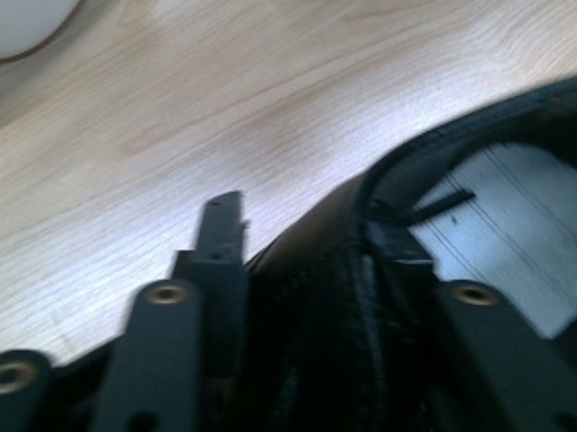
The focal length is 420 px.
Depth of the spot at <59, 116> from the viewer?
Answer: 17.6 centimetres
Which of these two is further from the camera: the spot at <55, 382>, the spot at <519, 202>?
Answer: The spot at <519, 202>
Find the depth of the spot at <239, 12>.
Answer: 19.3 centimetres
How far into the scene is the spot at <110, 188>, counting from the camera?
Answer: 17.2 centimetres
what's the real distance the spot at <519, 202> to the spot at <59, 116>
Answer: 19.7 centimetres
